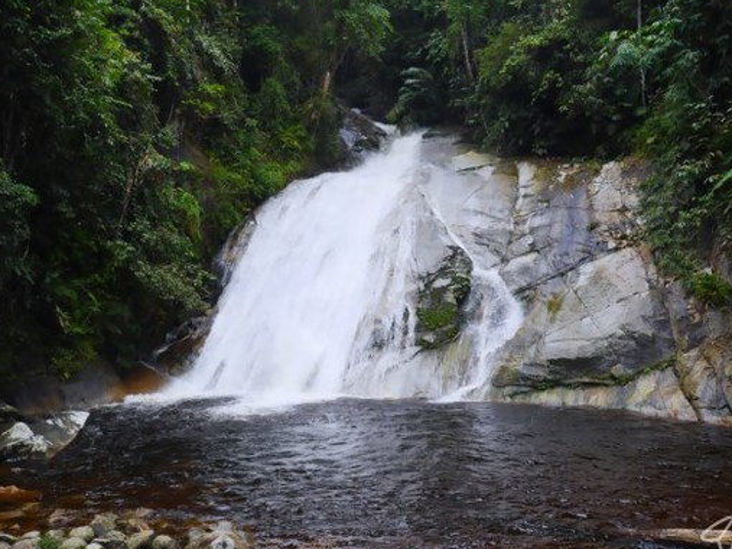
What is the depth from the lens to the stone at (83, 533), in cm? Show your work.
Opposite edges: (68, 534), (94, 534)
Real size across the view ≈ 21.5 cm
Size in pixels = 94 - 68 = 26 px
Focal length ≈ 610 px
Depth = focal length × real size / size in pixels = 610 × 21.5 / 26 = 504.4 cm
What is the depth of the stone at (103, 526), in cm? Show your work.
Opposite edges: (90, 524), (117, 524)
Real size across the view ≈ 23.1 cm
Size in pixels = 117 - 90 = 27 px
Depth = focal length × real size / size in pixels = 610 × 23.1 / 27 = 521.9 cm
